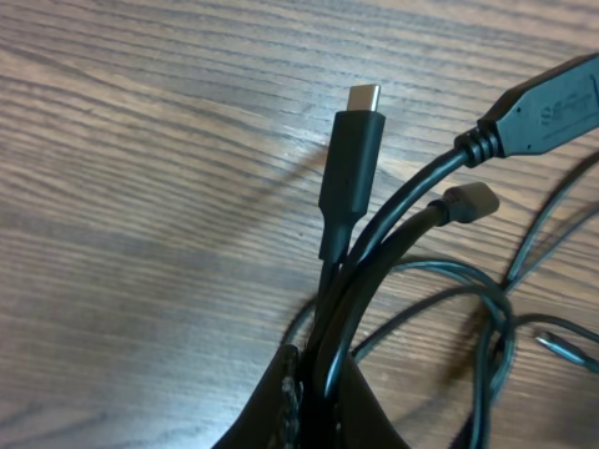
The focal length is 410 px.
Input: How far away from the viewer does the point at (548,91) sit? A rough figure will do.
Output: 4 in
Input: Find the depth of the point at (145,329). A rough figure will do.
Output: 8 in
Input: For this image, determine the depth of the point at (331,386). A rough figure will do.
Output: 3 in
